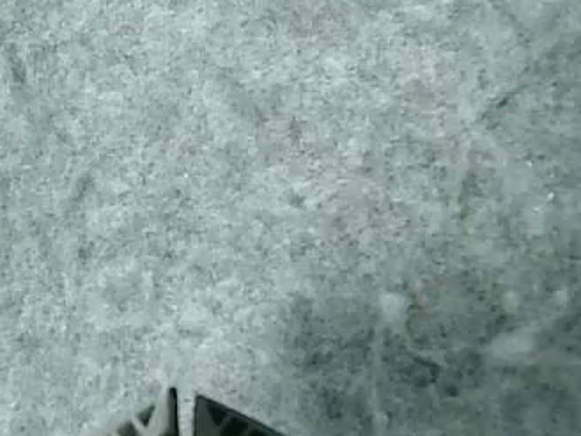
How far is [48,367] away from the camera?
0.525 feet

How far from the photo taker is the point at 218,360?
15.0 cm

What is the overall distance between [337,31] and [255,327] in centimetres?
6.1

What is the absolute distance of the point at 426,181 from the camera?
14.9cm

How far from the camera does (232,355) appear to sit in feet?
0.491

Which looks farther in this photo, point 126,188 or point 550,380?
point 126,188

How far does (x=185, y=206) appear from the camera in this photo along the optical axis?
6.35 inches

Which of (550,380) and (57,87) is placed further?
(57,87)

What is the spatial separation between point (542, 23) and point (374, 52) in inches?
1.20

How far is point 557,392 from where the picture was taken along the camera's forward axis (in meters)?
0.133

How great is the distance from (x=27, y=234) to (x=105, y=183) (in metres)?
0.021

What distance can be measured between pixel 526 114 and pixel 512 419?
0.177ft

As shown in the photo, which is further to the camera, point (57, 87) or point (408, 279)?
point (57, 87)

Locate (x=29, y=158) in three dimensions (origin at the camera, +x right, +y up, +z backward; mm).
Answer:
(-58, 13, -175)

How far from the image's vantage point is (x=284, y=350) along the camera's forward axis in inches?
5.79

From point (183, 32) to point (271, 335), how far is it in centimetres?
6.9

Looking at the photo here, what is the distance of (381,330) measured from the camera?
143 mm

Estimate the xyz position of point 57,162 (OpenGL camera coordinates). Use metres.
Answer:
(-0.051, 0.012, -0.173)

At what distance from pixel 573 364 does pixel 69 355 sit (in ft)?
0.312

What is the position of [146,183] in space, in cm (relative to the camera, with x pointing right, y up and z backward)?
(-3.0, 0.7, -16.5)

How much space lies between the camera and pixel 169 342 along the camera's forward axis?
154 millimetres
